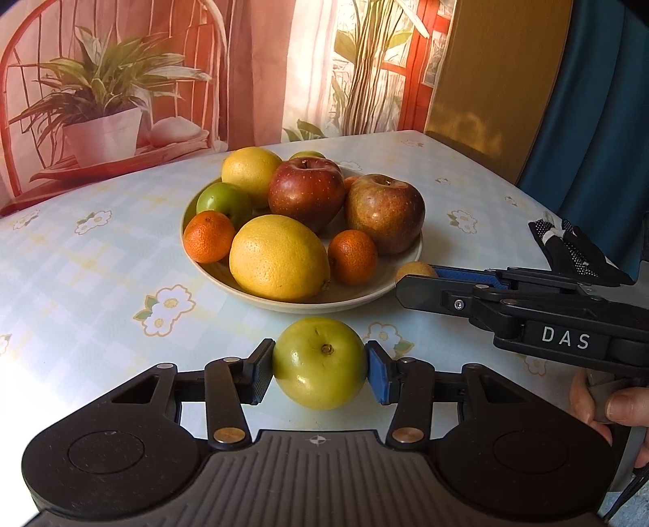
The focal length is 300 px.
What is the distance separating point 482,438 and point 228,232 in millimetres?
172

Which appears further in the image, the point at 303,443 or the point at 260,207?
the point at 260,207

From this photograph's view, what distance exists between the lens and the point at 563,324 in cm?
9.3

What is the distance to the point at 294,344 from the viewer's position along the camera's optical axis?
0.417 feet

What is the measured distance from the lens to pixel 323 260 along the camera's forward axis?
182 mm

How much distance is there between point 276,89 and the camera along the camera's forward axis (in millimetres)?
470

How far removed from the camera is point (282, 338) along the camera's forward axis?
133 millimetres

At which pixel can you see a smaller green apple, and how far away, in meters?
(224, 200), 0.214 meters

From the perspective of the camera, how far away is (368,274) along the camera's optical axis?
0.661ft

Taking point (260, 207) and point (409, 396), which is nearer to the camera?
point (409, 396)

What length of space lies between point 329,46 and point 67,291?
556 millimetres

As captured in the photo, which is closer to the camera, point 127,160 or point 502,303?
point 502,303

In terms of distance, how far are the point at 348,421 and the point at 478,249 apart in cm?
21.9

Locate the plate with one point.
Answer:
[408,256]

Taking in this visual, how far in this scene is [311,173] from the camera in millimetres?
211

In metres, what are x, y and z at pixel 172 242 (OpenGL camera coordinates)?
(-0.125, 0.027, -0.240)

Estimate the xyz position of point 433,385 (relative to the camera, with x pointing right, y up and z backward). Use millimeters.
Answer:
(36, -35, -84)

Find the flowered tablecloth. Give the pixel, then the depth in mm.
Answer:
(101, 263), 212 mm

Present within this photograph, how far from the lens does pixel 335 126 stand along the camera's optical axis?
58.1cm

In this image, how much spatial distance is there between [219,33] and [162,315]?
43.1 cm
